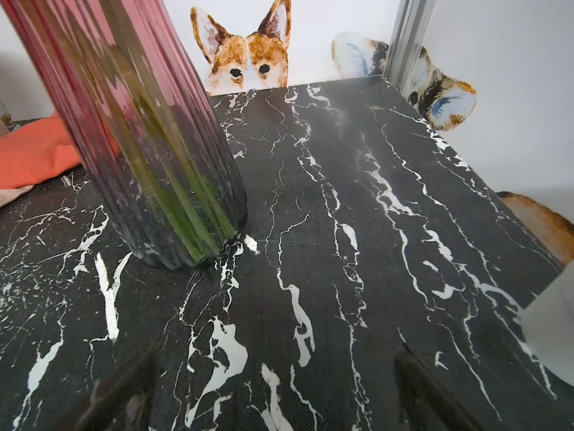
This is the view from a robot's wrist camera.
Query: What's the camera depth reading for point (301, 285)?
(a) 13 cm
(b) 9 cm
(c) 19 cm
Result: (c)
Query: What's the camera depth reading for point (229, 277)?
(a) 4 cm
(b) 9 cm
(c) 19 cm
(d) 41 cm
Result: (c)
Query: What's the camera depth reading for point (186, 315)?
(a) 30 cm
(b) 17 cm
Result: (b)
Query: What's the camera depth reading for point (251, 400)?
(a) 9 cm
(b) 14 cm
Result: (b)
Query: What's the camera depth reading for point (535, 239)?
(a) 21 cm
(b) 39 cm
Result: (a)
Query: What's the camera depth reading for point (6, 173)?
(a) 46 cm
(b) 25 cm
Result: (b)
